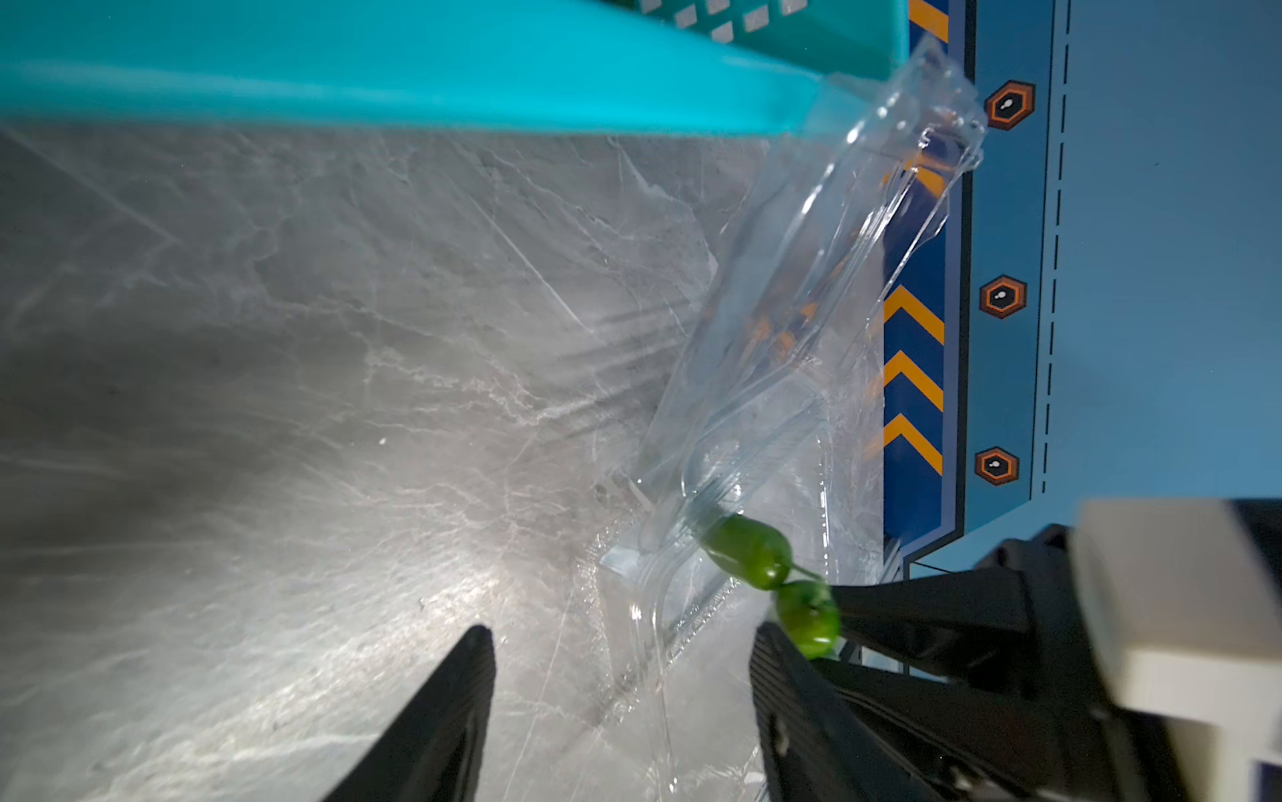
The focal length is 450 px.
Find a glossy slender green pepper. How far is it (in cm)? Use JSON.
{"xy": [750, 549], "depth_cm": 18.9}
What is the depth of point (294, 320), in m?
0.119
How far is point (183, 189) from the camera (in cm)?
10.3
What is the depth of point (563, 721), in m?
0.195
